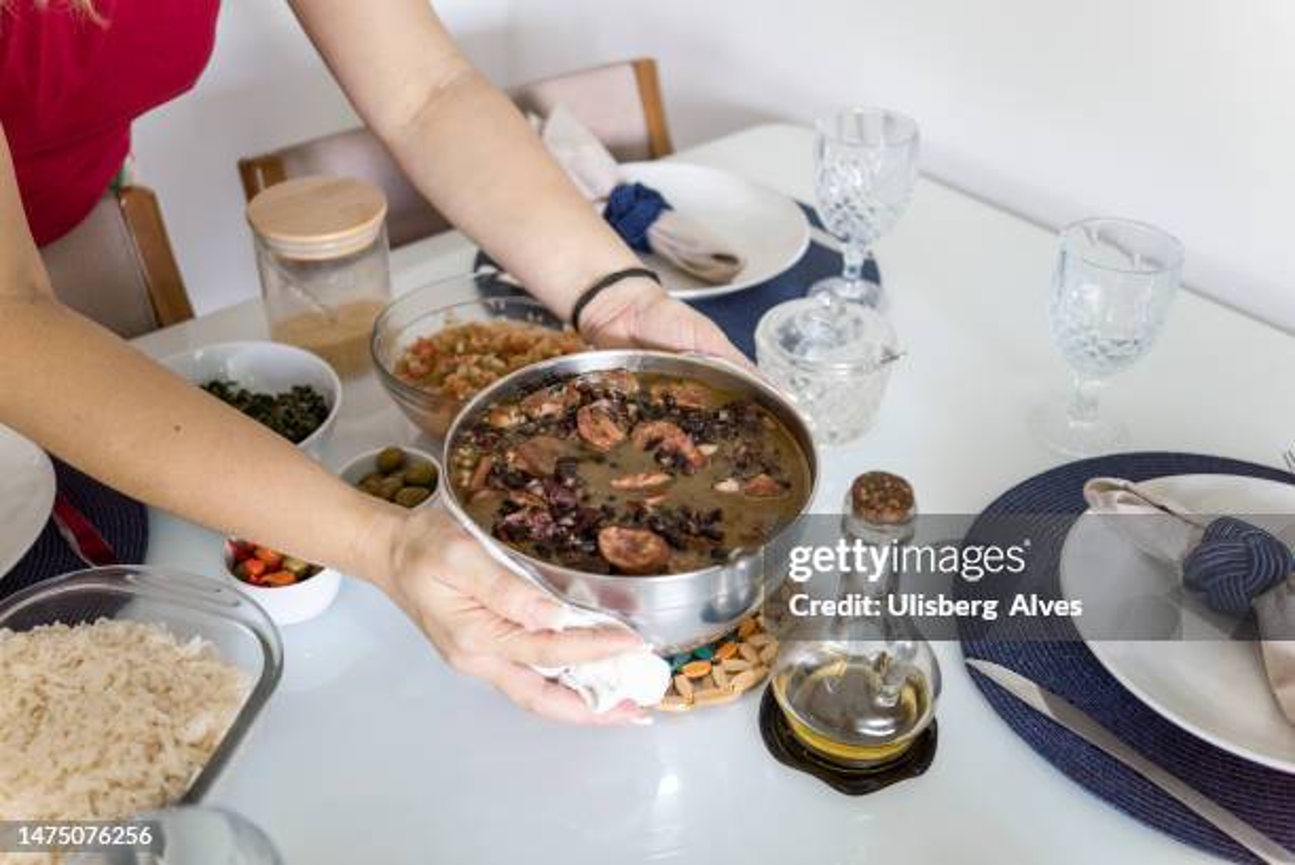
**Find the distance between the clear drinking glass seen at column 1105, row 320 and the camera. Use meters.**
About 1.33 m from the camera.

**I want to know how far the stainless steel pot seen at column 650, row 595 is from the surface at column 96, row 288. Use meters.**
About 0.72 m.

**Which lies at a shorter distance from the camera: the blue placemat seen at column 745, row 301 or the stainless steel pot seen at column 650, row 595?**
Going with the stainless steel pot.

